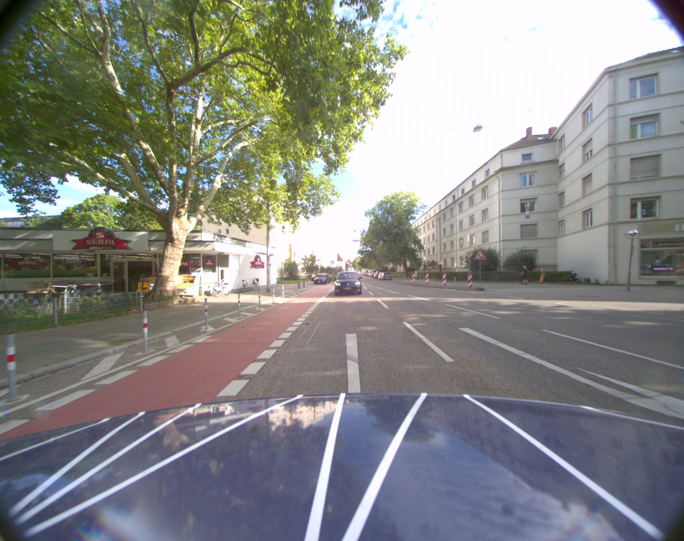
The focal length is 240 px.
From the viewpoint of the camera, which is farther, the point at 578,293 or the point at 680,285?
the point at 680,285

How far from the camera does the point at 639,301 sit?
11.0 m

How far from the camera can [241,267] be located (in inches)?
800

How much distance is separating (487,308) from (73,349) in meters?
13.1

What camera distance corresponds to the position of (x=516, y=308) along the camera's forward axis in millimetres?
9702

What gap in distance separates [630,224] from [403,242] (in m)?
27.5

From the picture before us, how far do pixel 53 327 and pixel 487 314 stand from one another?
1463cm

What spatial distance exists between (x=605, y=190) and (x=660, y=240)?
5.04 m

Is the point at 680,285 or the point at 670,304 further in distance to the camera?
the point at 680,285

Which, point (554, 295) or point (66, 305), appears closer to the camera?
point (66, 305)

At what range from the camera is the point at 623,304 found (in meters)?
10.1

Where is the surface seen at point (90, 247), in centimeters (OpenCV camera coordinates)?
(-1323, -136, 1258)

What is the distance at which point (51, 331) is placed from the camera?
7.26m

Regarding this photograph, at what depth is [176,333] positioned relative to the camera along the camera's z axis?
285 inches

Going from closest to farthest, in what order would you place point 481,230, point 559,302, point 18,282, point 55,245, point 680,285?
point 559,302, point 55,245, point 18,282, point 680,285, point 481,230

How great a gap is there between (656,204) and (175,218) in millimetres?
31821

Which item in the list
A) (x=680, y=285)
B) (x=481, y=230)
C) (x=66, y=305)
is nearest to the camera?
(x=66, y=305)

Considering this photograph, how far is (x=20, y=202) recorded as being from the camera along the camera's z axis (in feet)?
41.0

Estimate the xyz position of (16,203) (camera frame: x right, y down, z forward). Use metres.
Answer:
(-16.88, -3.60, 12.42)

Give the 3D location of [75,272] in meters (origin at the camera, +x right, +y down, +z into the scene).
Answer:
(-15.95, -0.06, 14.33)

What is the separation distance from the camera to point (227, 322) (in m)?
8.90

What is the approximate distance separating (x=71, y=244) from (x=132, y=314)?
23.7 feet

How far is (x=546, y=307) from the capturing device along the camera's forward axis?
980 cm
